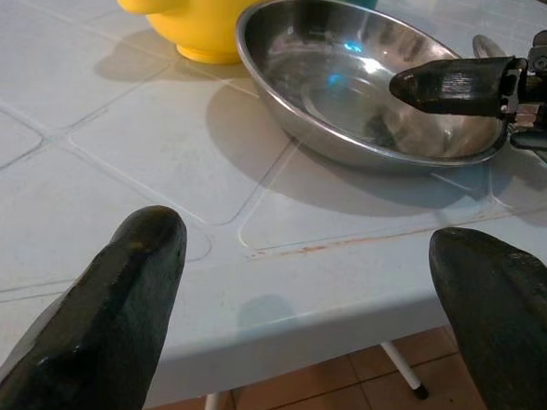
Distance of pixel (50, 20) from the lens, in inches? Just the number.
11.9
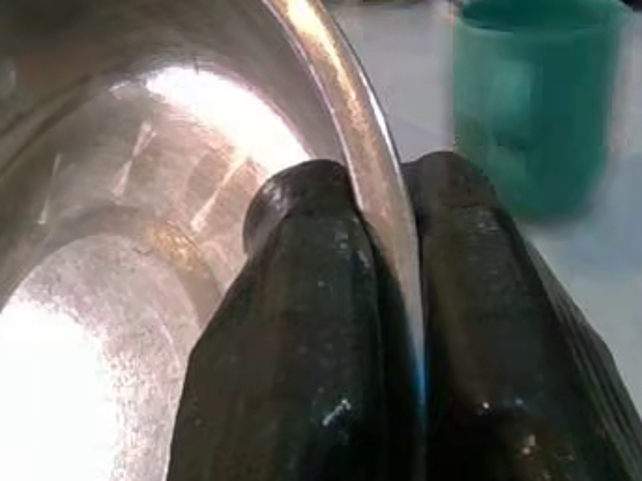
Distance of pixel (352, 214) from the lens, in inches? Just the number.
3.0
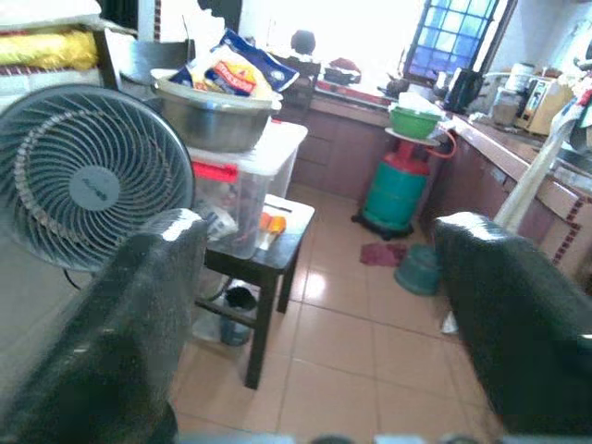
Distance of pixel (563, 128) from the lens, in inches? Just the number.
43.0
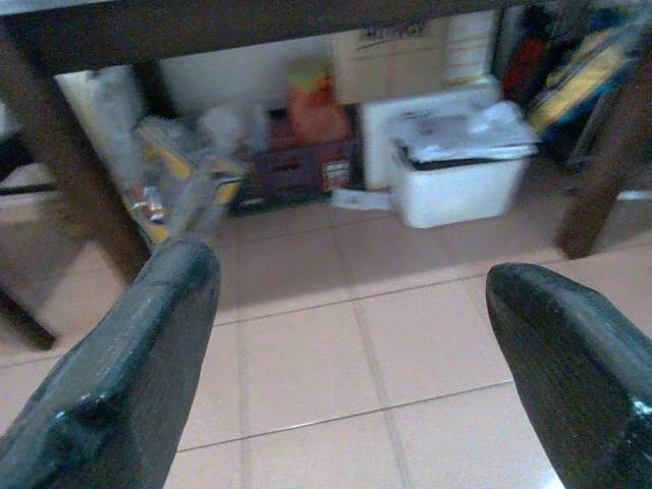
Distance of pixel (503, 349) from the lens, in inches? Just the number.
3.8
